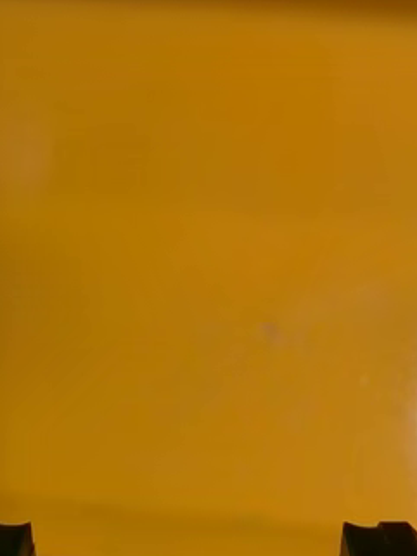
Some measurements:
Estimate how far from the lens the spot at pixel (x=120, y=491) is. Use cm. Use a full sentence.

The estimated depth of the spot at pixel (x=120, y=491) from the camera is 30.4 cm.

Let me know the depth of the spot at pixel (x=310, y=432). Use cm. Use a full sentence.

From the lens, the spot at pixel (x=310, y=432) is about 28.3 cm away.

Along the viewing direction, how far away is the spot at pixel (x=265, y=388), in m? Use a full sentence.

The spot at pixel (x=265, y=388) appears at a camera distance of 0.274 m.

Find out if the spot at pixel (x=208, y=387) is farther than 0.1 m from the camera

Yes

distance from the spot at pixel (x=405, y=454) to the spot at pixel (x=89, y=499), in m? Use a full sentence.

The direct distance between the spot at pixel (x=405, y=454) and the spot at pixel (x=89, y=499) works out to 0.136 m.

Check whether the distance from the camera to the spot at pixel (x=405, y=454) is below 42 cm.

Yes

